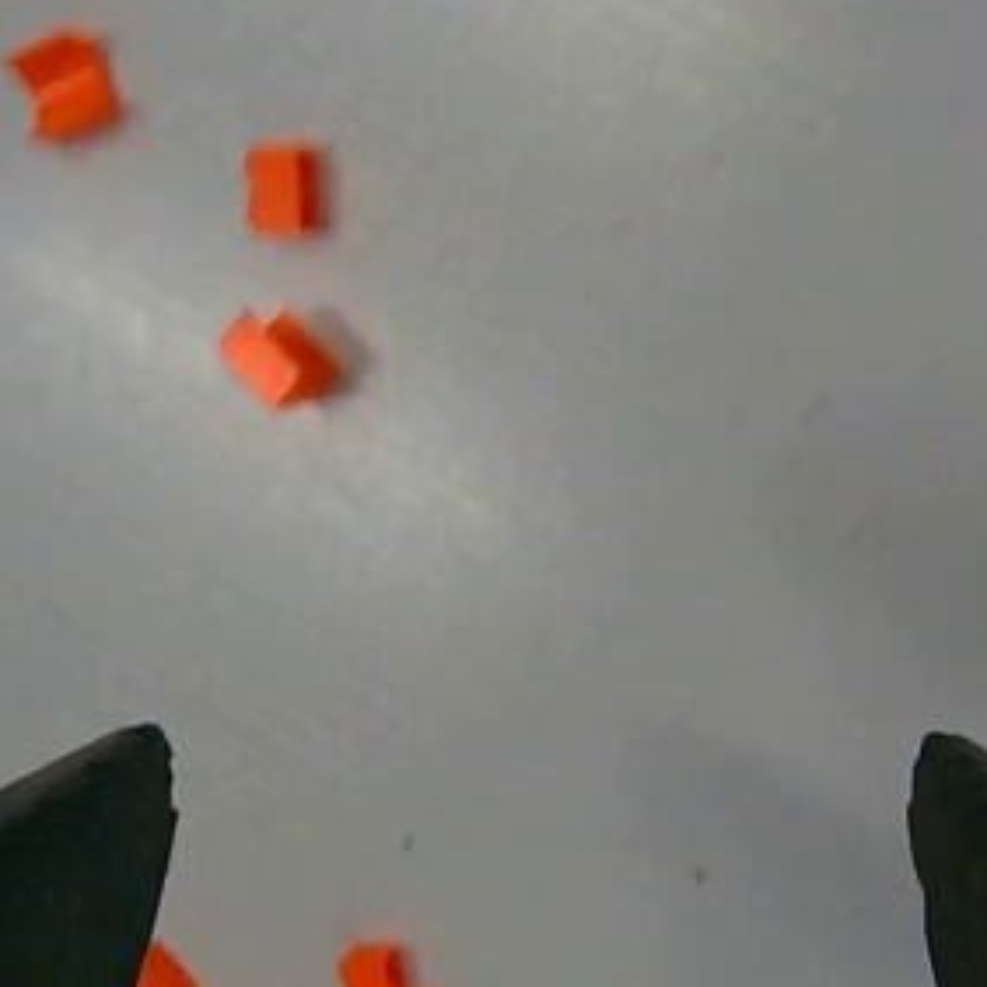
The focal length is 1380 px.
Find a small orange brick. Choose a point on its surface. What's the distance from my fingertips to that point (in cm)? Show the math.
Where the fingertips would meet: pixel (534, 762), depth ≈ 14.9 cm
Small orange brick: pixel (281, 169), depth ≈ 24.5 cm
Ahead = object depth − fingertip depth = 24.5 − 14.9 = 9.6 cm
Right of the fingertips ≈ -4.9 cm
Down from the fingertips ≈ -9.4 cm
Straight-line distance = √(ahead² + right² + down²) = √(9.6² + (-4.9)² + (-9.4)²) = 14.3 cm
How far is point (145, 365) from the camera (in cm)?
26.9
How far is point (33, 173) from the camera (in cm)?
26.7
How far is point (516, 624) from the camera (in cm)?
25.8
